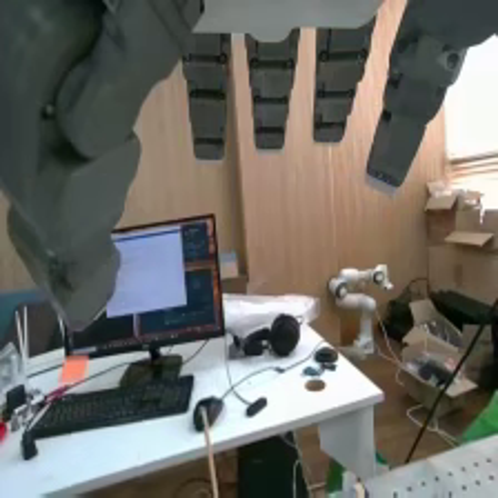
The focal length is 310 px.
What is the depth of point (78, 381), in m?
1.071
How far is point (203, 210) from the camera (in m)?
2.728
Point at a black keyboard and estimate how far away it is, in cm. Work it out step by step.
Pixel: (67, 414)
Endpoints: (41, 418), (190, 393)
Apparent span = √((190 − 41)² + (418 − 393)²) = 151 px
Real span ≈ 42.7 cm
Depth = focal length × real span / apparent span = 310 × 42.7 / 151 = 87.7 cm
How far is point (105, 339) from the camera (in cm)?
102.5
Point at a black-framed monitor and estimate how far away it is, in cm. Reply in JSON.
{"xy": [167, 287], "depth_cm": 104.4}
